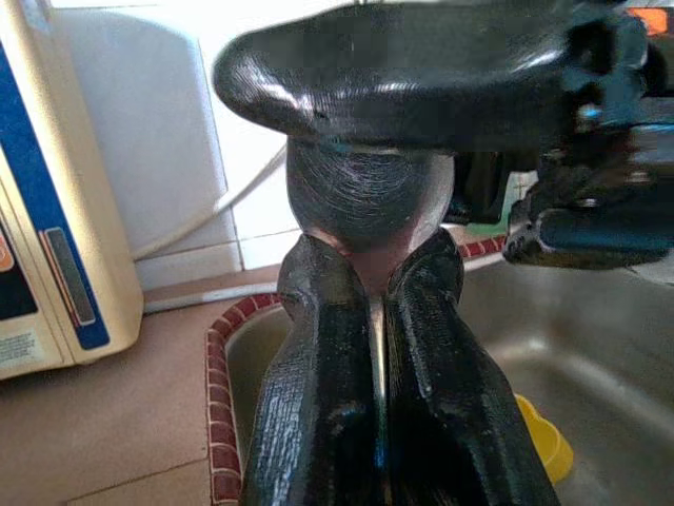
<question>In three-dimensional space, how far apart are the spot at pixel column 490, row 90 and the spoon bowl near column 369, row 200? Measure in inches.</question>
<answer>1.4</answer>
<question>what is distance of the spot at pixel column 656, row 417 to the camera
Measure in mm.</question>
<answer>405</answer>
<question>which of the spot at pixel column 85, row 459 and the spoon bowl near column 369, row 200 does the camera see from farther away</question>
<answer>spot at pixel column 85, row 459</answer>
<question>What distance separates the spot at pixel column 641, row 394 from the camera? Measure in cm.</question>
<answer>42.1</answer>
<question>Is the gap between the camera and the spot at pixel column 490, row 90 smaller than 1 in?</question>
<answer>No</answer>
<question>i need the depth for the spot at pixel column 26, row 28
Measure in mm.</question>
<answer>238</answer>
